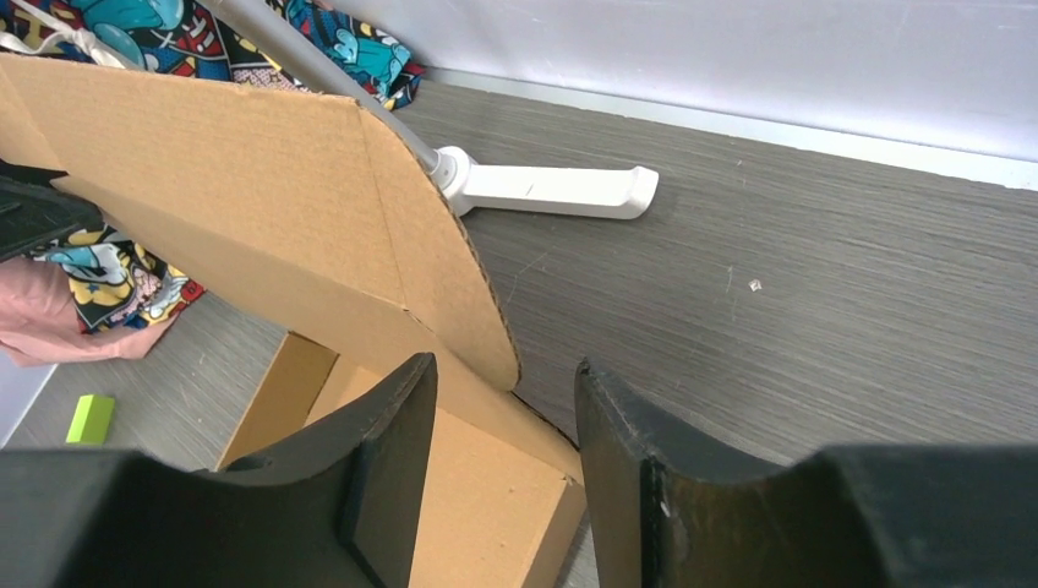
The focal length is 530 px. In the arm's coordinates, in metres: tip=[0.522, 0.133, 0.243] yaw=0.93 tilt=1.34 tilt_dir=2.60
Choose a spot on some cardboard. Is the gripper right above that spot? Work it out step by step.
Cardboard: at (261, 183)
Where the gripper would land: (501, 364)
Error right in the picture ≈ -0.061 m
Error up in the picture ≈ 0.052 m
Picture right, in the arm's axes = (cos(yaw), sin(yaw)) = (cos(0.93), sin(0.93)) = (0.598, 0.802)
Picture up, in the arm's axes = (-sin(yaw), cos(yaw)) = (-0.802, 0.598)
Move = error right × picture right + error up × picture up = -0.061 × (0.598, 0.802) + 0.052 × (-0.802, 0.598) = (-0.078, -0.018) m
New position = tip + move = (0.522, 0.133) + (-0.078, -0.018) = (0.444, 0.115) m
Length of the move = √((-0.078)² + (-0.018)²) = 0.080 m
Lined up (within 0.02 m)? 0.080 ≥ 0.02, so no
